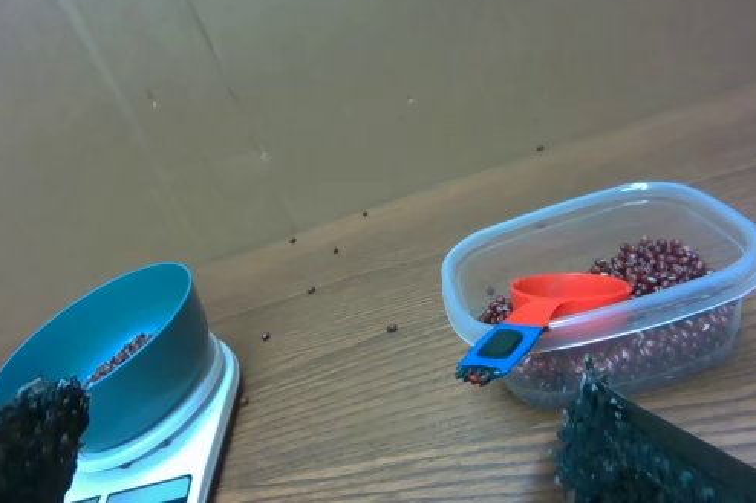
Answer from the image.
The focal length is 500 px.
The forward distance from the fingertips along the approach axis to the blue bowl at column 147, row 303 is 31.3 centimeters.
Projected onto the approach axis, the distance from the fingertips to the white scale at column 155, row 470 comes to 16.7 centimeters.
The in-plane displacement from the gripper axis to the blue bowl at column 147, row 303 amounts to 17.0 centimeters left and 18.4 centimeters down.
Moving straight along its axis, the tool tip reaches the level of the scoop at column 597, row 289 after 17.2 centimeters.
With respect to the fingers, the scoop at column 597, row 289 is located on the right.
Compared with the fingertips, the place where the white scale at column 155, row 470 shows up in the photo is lower.
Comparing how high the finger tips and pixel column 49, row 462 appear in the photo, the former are higher.
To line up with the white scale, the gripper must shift left.
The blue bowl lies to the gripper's left.
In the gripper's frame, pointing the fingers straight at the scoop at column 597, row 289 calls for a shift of 15.2 centimeters right and 8.0 centimeters down.
